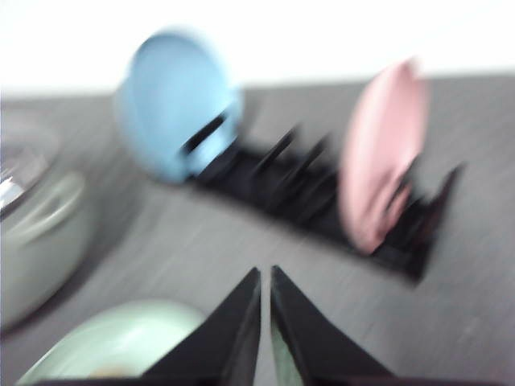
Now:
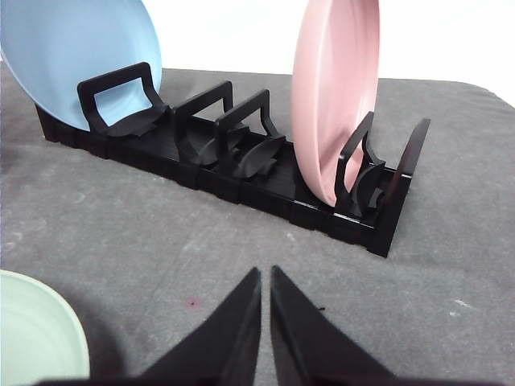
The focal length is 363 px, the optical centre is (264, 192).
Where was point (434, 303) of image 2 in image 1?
[453, 322]
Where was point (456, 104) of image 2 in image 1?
[505, 107]
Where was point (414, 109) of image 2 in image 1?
[461, 118]
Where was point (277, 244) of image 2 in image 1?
[334, 272]
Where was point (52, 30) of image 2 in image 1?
[153, 104]
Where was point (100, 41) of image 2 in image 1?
[186, 101]
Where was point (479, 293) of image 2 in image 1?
[492, 313]
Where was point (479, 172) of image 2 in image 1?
[513, 192]
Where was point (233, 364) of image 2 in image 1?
on the gripper
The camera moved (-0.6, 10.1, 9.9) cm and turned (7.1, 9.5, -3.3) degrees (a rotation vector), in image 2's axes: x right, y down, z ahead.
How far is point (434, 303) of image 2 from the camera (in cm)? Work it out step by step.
In image 1: (453, 322)
Lens distortion: small
Without the rotation = (453, 322) rotated by (-7.1, -9.5, 3.3) degrees = (381, 373)
Parallax in y = 373 - 303 = 70 px
Pixels from centre = 373 - 192 = 181 px
Depth = (focal length * move down - pixels from centre * move ahead) / parallax = (363 * 10.1 - 181 * 9.9) / 70 = (3666.3 - 1791.9) / 70 = 1874.4 / 70 = 26.8 cm
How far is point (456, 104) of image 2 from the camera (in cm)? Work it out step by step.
In image 1: (505, 107)
Lens distortion: small
Without the rotation = (505, 107) rotated by (-7.1, -9.5, 3.3) degrees = (426, 170)
Parallax in y = 170 - 104 = 66 px
Pixels from centre = 170 - 192 = -22 px
Depth = (focal length * move down - pixels from centre * move ahead) / parallax = (363 * 10.1 - (-22) * 9.9) / 66 = (3666.3 - (-217.8)) / 66 = 3884.1 / 66 = 58.9 cm
